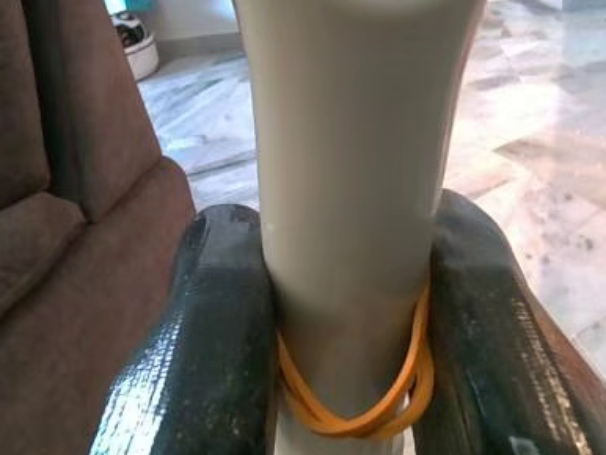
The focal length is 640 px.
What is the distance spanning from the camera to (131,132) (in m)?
0.913

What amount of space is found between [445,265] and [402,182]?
0.042 ft

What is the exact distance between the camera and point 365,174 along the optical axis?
6.5 cm

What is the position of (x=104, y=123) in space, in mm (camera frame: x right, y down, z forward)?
(-272, -143, 866)

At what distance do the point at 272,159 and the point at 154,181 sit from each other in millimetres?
922

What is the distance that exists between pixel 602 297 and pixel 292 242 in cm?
126.4

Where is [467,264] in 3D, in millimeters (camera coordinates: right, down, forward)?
(19, 4, 74)

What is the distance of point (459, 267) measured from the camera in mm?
74

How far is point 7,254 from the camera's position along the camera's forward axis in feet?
2.499

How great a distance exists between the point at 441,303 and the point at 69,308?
0.811 metres

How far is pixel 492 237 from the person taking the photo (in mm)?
86

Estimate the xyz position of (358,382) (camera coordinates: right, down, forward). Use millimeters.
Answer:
(7, 19, 81)

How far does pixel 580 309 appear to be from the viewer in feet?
3.893

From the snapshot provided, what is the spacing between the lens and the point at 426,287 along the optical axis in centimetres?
7.4

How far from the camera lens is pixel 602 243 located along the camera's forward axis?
131.7cm

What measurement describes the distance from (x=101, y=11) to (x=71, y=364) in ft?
1.545

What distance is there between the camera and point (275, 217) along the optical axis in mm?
72
